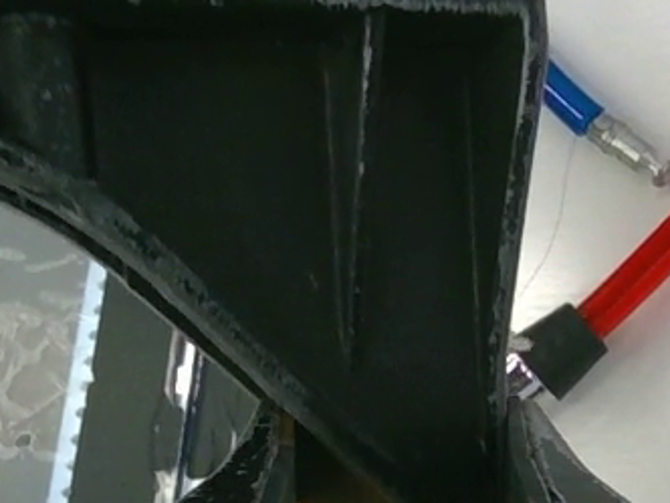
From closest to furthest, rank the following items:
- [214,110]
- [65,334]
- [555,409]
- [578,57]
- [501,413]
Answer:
[214,110]
[501,413]
[555,409]
[578,57]
[65,334]

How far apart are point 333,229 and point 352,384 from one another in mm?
22

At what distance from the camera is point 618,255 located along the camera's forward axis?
0.27m

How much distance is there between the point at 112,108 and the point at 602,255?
0.20 m

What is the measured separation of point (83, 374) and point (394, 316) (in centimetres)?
27.1

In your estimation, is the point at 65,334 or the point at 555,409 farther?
the point at 65,334

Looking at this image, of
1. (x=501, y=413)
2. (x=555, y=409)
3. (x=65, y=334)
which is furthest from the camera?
(x=65, y=334)

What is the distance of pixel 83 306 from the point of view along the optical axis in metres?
0.38

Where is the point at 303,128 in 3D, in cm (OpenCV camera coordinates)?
(-0.4, -1.6, 11.8)

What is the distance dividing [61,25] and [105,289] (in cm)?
28.6

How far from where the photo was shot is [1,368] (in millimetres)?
395

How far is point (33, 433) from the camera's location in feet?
1.22

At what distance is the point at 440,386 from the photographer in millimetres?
129

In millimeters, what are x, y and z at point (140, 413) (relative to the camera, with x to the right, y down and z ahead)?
(-75, 64, 347)

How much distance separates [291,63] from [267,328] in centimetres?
3.5

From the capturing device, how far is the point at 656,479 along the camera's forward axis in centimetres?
24.2

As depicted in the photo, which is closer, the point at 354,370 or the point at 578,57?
the point at 354,370

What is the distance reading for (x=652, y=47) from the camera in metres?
0.29

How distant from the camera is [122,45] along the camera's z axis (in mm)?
108

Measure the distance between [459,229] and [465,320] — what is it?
0.045ft

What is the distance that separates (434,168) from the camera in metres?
0.12

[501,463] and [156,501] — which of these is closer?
[501,463]

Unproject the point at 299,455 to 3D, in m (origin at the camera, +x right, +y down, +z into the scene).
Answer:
(-0.005, 0.031, 0.130)
